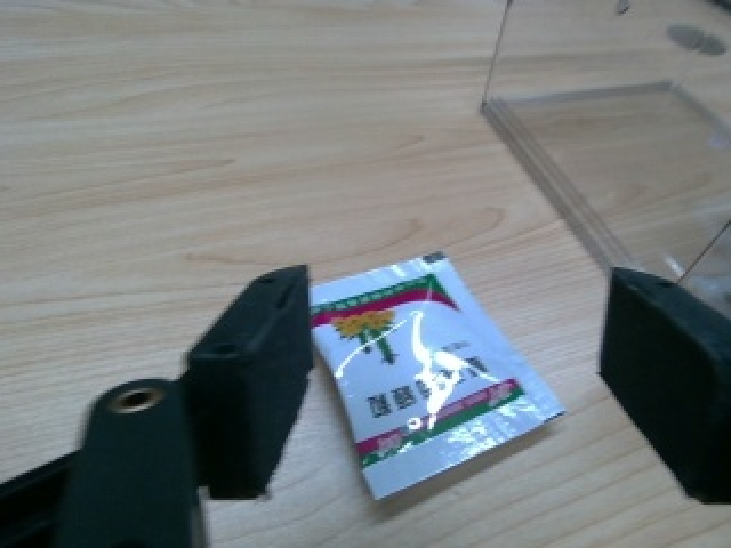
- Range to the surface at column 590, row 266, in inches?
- Depth: 8.4 in.
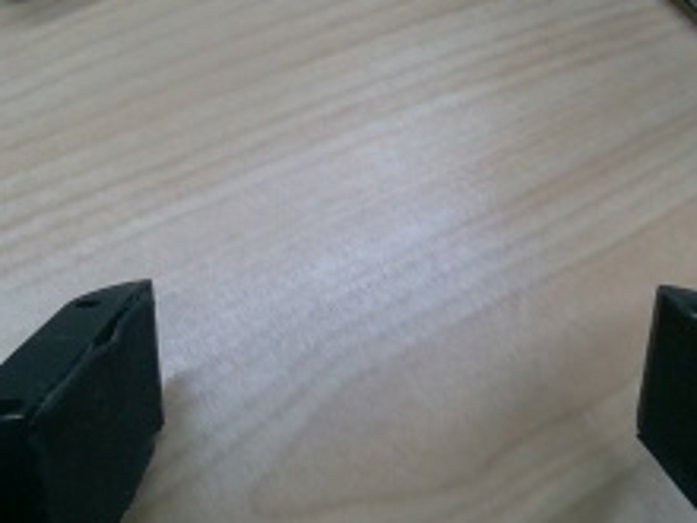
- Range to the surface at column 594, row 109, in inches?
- Depth: 5.7 in.
